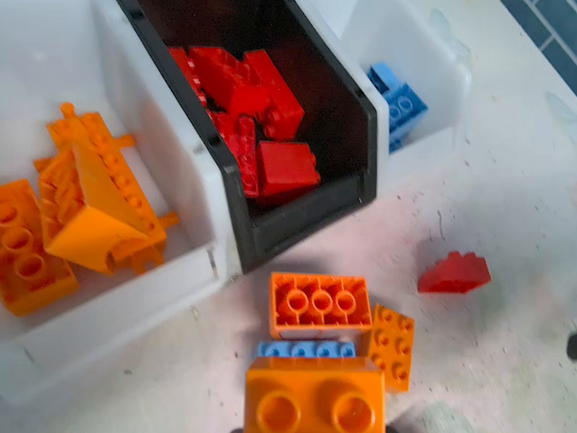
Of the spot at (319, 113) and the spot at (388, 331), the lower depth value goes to the spot at (388, 331).
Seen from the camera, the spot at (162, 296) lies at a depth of 20.0 cm.
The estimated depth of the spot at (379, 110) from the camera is 25.1 cm.
